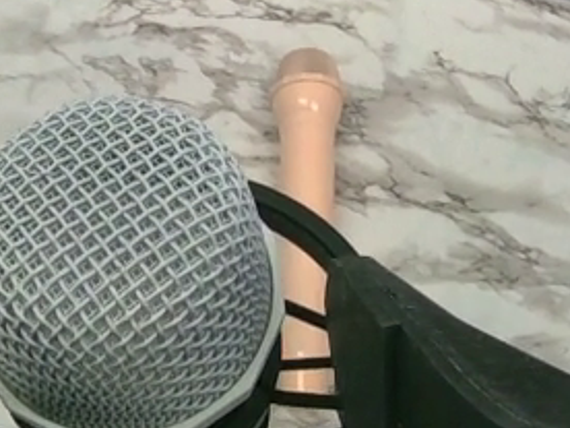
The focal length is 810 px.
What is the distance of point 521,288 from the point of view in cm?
51.7

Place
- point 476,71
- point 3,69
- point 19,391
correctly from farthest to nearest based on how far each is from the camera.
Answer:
point 476,71
point 3,69
point 19,391

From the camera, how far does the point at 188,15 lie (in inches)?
23.71

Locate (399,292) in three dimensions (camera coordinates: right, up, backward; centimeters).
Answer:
(1.7, -1.2, -12.4)

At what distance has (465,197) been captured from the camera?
1.790 feet

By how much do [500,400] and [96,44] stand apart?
0.540 meters

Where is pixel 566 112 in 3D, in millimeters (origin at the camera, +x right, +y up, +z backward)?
(195, 71, -588)

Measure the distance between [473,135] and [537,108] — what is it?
0.054 metres

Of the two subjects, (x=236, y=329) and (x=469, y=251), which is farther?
(x=469, y=251)

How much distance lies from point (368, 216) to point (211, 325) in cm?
40.4

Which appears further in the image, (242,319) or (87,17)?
(87,17)

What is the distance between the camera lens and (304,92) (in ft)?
1.709

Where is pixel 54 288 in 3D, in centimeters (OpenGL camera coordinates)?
(-3.6, -1.2, -12.5)

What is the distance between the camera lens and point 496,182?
554 mm

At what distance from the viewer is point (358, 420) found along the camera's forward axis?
0.431 feet

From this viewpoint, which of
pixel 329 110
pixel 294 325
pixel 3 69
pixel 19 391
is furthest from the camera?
pixel 3 69

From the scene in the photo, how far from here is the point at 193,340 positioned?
13.1cm

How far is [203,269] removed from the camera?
13.1 cm

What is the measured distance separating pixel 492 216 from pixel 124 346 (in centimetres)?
44.3

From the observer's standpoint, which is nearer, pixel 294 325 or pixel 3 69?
pixel 294 325

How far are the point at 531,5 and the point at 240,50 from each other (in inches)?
9.03

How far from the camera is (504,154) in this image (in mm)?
566

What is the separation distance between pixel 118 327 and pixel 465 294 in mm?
409
